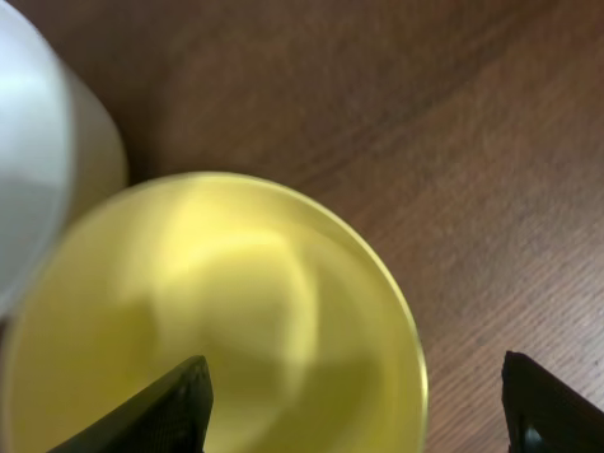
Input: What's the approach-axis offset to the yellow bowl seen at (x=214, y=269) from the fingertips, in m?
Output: The yellow bowl seen at (x=214, y=269) is 0.066 meters ahead.
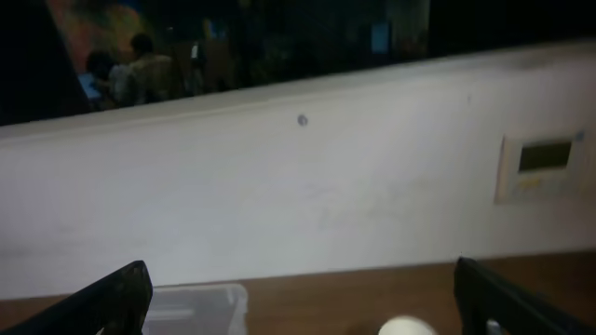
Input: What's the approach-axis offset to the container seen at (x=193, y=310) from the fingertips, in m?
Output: The container seen at (x=193, y=310) is 0.257 meters ahead.
